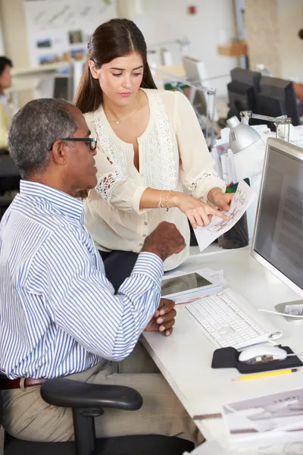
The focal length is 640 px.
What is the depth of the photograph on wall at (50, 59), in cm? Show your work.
Endpoints: (38, 60), (60, 57)
Physical span ≈ 29.6 cm
Span in pixels = √((60 − 38)² + (60 − 57)²) = 22 px
Depth = focal length × physical span / span in pixels = 640 × 29.6 / 22 = 861.1 cm
